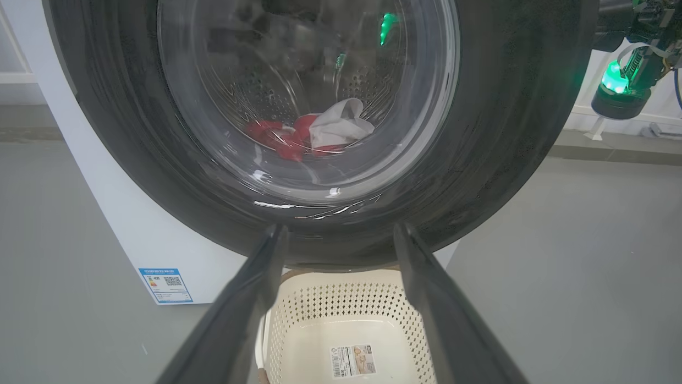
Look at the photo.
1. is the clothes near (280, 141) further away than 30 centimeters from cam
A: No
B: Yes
B
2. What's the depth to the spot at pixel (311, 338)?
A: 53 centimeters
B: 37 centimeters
A
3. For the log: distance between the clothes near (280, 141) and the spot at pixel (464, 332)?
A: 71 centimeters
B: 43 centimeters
B
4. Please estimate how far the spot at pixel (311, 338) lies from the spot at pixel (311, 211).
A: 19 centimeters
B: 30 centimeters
B
